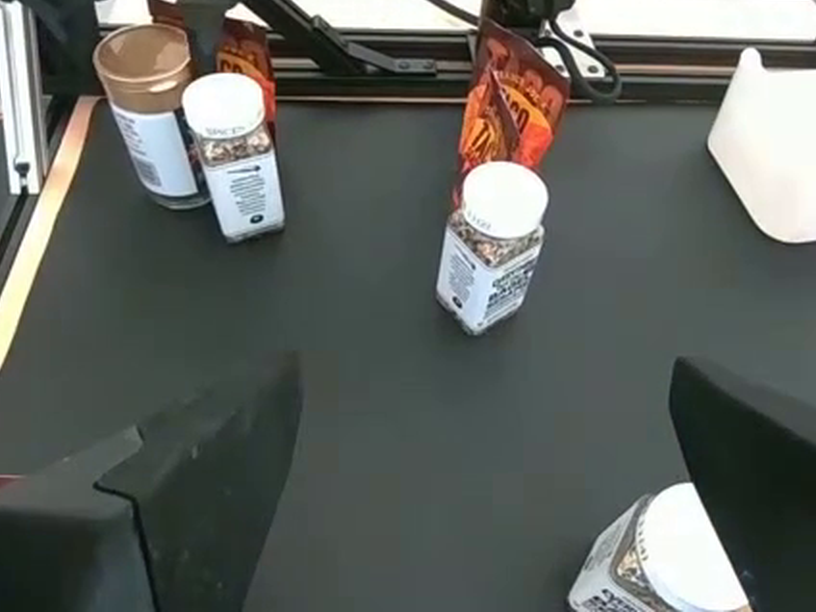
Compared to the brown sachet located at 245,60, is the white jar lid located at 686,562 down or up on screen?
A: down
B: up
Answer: A
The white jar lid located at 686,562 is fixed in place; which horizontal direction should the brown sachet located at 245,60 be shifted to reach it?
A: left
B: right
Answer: B
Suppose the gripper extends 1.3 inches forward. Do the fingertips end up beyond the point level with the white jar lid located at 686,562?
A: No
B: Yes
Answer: A
